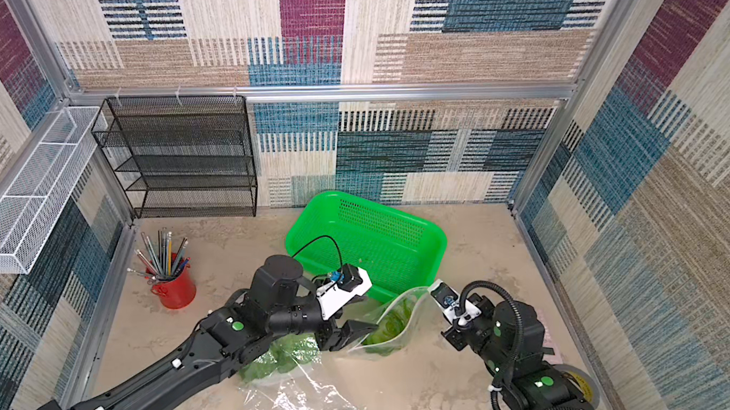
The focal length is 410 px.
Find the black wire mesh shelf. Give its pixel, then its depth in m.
(172, 156), 1.114 m
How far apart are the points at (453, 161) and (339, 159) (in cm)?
32.4
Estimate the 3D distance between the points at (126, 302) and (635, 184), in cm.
117.5
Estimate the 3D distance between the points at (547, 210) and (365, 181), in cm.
50.5
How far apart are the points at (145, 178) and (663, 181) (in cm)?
117.8
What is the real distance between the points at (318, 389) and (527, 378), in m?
0.38
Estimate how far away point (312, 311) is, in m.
0.62
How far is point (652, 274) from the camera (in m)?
0.78
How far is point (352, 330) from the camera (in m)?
0.62
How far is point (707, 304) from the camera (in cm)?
67.3
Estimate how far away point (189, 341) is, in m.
0.53
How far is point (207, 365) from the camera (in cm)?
50.8
